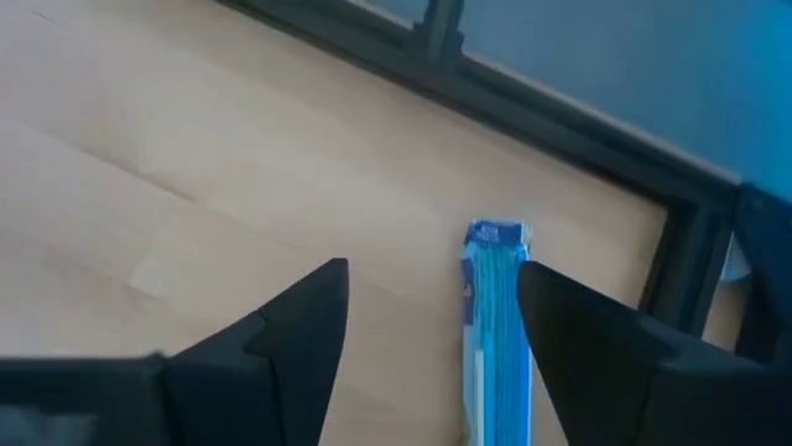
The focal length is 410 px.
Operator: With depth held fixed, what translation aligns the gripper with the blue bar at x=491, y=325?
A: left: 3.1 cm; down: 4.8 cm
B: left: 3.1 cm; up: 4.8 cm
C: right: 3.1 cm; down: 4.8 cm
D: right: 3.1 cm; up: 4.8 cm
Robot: C
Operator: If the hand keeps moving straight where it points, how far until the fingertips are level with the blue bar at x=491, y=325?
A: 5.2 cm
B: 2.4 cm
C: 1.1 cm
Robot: A
